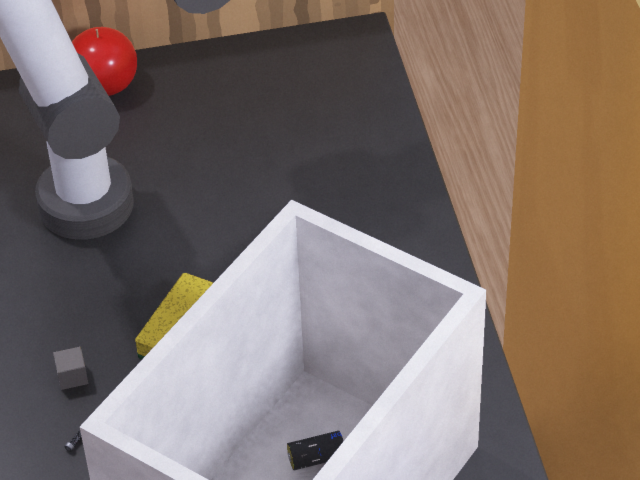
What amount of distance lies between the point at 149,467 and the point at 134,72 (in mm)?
704

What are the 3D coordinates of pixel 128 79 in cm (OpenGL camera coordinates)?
(-21.1, 17.6, -208.0)

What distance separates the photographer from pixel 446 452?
1.687 metres

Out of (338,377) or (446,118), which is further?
(446,118)

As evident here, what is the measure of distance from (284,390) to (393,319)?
0.172 metres

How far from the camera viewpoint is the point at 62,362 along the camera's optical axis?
5.940ft

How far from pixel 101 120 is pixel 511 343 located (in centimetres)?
97.0

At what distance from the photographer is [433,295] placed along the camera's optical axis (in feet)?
5.331

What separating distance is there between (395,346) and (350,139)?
1.306 feet

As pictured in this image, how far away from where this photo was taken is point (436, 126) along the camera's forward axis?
10.805ft

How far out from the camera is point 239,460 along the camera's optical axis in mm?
1755

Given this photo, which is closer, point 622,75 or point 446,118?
point 622,75

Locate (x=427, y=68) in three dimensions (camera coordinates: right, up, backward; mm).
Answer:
(193, 308, -3397)

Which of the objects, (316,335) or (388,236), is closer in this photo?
(316,335)

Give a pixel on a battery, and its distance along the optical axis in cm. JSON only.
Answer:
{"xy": [313, 450], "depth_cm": 173.1}

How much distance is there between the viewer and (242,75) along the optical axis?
83.60 inches

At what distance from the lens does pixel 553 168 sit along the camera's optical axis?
2.250 meters

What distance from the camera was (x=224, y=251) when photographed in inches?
76.38
